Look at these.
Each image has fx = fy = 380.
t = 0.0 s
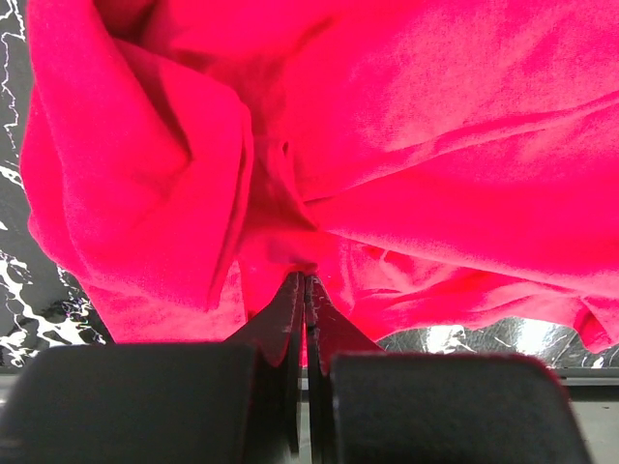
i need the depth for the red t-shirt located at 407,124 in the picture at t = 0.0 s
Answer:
147 millimeters
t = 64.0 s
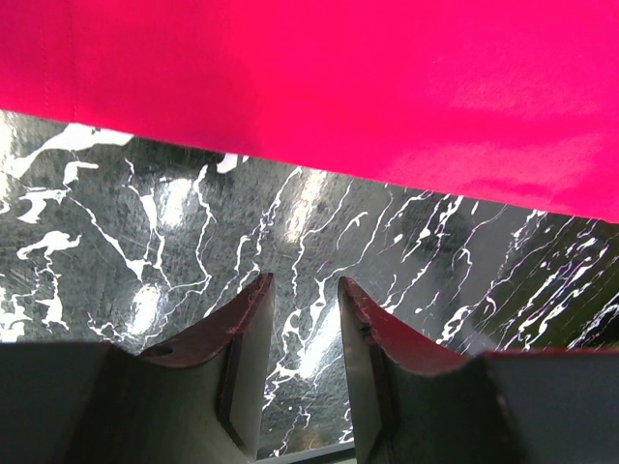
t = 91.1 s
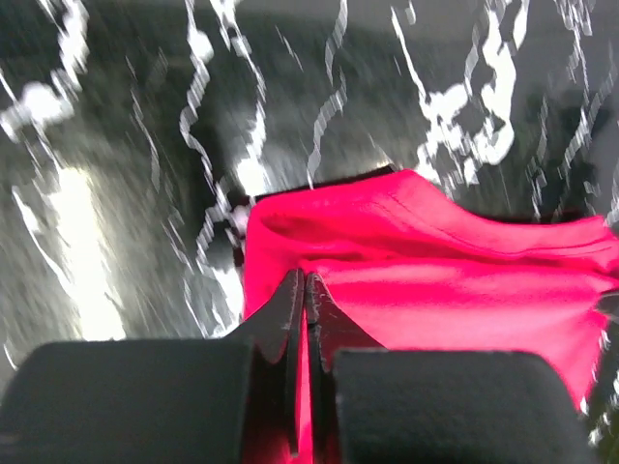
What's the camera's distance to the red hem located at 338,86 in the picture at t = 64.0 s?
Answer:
156 millimeters
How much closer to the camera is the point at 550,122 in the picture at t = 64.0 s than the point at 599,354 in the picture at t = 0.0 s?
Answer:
33 millimeters
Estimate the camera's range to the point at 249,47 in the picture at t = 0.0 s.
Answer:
130 millimeters
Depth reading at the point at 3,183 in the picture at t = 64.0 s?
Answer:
134 millimeters
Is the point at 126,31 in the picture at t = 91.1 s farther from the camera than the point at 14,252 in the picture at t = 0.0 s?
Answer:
no
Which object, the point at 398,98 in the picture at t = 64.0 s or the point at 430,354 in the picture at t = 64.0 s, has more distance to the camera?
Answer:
the point at 398,98 in the picture at t = 64.0 s
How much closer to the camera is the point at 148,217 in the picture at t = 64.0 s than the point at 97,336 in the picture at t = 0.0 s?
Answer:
74 millimeters
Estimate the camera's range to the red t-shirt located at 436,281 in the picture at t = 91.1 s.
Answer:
190 millimeters
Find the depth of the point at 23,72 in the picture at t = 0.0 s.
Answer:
144 millimeters
